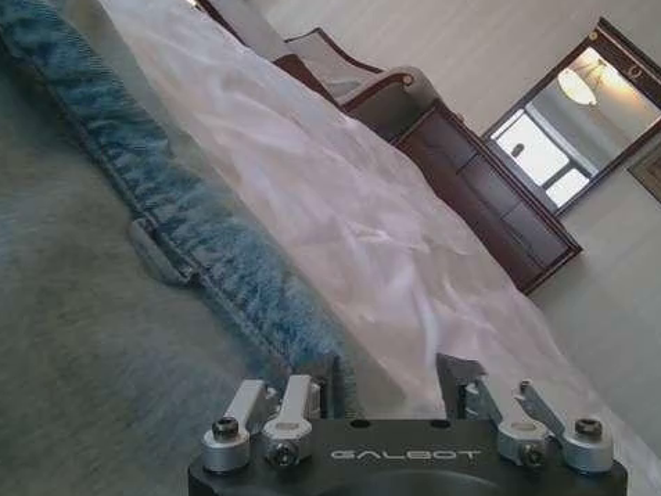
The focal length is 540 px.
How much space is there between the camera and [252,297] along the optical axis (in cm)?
27.4

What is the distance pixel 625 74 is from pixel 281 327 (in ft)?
11.229

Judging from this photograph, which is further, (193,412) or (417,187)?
(417,187)

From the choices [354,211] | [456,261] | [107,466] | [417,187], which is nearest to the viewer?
[107,466]

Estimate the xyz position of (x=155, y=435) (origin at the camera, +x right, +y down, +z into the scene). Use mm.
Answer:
(-61, 65, 192)

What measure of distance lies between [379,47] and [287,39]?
0.711 m

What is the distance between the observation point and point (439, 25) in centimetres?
351.4

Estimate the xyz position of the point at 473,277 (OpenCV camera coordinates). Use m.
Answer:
(0.253, 0.052, 0.950)

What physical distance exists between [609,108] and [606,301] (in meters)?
1.127

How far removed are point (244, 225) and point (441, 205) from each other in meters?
1.160

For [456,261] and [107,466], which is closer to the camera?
[107,466]

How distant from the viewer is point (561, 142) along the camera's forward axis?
3.173 m

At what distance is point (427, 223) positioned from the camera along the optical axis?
0.925 metres

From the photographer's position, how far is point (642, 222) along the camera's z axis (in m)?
3.006

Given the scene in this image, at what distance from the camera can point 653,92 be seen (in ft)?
9.703

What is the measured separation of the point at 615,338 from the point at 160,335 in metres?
3.337

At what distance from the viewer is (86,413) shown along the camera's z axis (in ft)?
0.582

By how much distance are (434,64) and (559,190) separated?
1.157m

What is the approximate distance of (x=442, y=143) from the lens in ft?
9.896

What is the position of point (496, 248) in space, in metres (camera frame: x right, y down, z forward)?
(0.897, 0.003, 2.879)

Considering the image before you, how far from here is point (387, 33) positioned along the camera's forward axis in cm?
366.0

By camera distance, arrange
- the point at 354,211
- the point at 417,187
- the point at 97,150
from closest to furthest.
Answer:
the point at 97,150 → the point at 354,211 → the point at 417,187

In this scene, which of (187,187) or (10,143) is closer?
(10,143)
